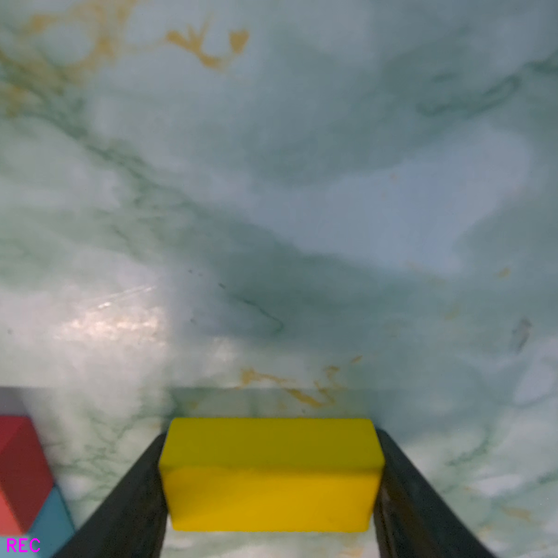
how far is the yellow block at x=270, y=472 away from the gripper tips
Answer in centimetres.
1.7

